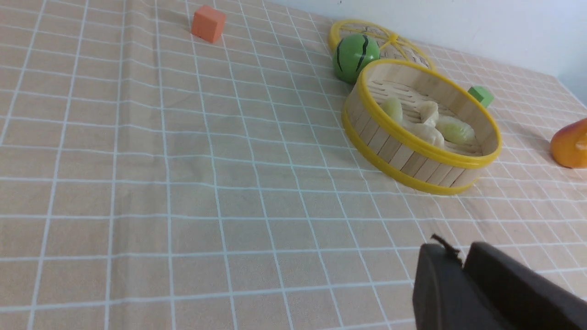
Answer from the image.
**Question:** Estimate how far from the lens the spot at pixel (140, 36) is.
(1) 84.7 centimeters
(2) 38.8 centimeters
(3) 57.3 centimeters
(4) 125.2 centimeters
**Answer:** 3

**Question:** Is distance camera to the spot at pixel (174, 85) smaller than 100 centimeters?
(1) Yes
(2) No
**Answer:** 1

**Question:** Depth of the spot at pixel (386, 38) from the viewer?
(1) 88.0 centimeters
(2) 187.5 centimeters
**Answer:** 1

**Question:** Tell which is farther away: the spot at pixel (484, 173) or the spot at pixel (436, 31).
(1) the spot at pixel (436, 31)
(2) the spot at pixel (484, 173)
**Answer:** 1

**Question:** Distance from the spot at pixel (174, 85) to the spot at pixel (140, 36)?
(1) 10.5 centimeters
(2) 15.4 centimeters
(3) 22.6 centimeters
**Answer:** 1

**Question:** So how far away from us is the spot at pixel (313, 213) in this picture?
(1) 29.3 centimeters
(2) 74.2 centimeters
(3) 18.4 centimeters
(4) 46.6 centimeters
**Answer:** 4

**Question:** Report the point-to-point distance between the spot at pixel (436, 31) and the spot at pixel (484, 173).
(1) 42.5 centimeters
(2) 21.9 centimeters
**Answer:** 1

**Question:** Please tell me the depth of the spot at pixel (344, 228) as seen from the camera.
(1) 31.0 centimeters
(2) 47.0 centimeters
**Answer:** 2

